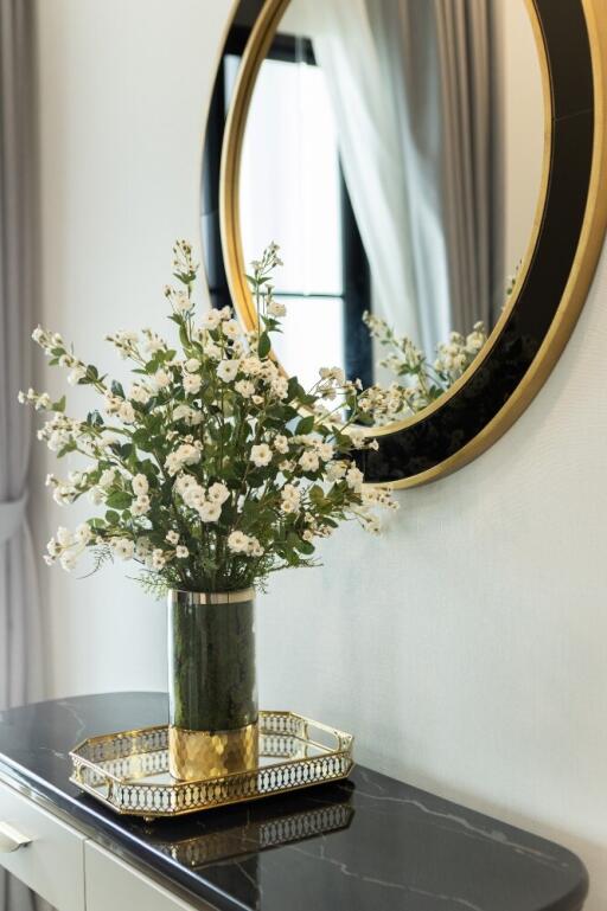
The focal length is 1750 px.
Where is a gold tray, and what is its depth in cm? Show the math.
Location: (165, 795)
Endpoints: (70, 778), (350, 755)
Size in pixels = sqrt((350 - 70)**2 + (778 - 755)**2) = 281 px
Real size ~ 35.8 cm
Distance = focal length * real size / size in pixels = 1750 * 35.8 / 281 = 223.0 cm
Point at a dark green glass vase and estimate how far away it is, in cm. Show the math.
Location: (211, 684)
Endpoints: (211, 594), (211, 776)
Size in pixels = 776 - 594 = 182 px
Real size ~ 23.0 cm
Distance = focal length * real size / size in pixels = 1750 * 23.0 / 182 = 221.2 cm
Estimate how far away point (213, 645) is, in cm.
219.2
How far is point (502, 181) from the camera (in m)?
2.095
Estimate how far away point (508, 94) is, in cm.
208.6
